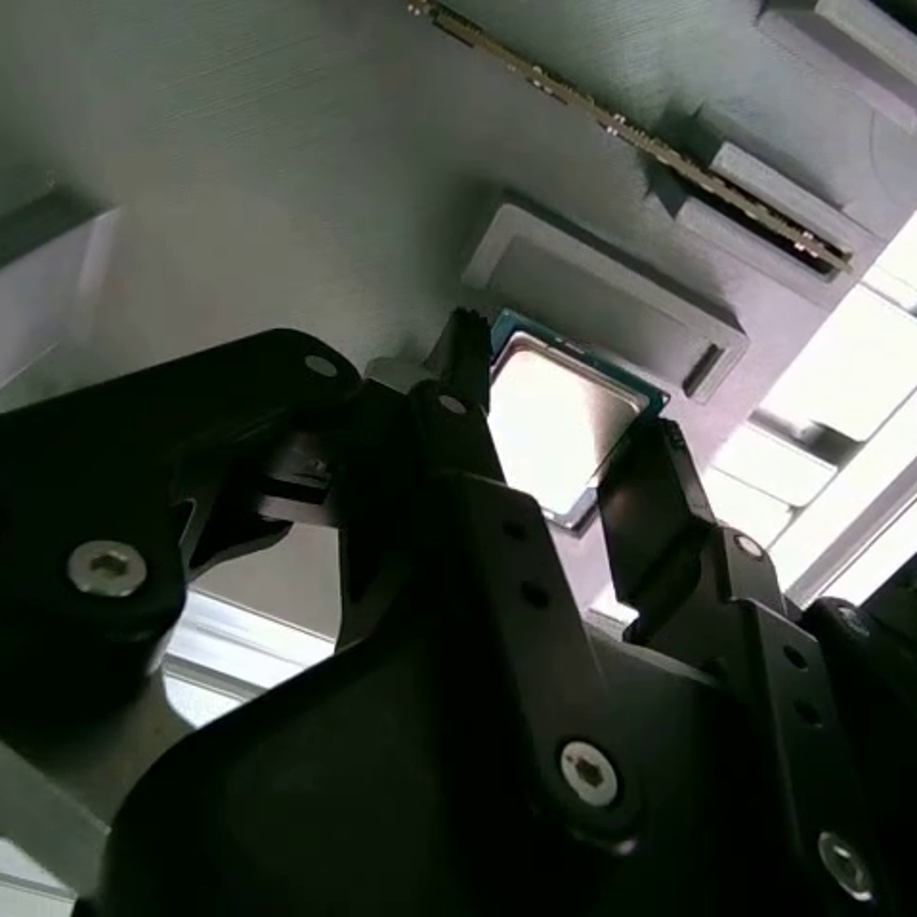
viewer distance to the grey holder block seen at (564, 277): 149 mm
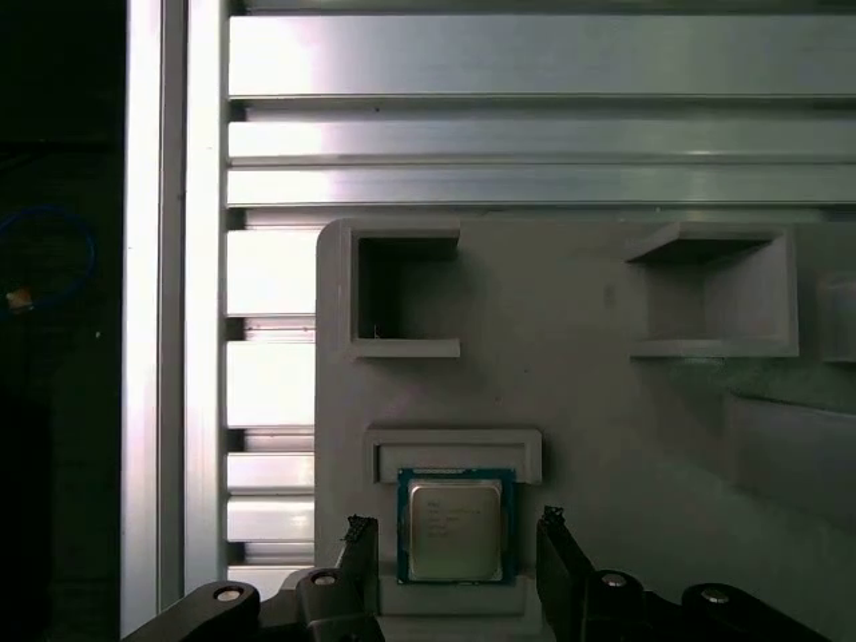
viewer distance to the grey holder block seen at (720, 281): 172 mm
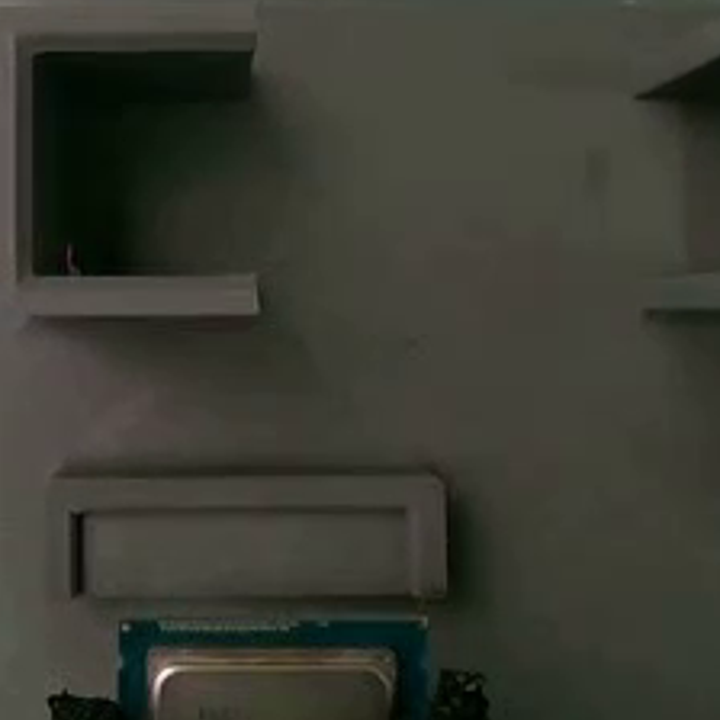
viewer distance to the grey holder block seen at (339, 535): 185 mm
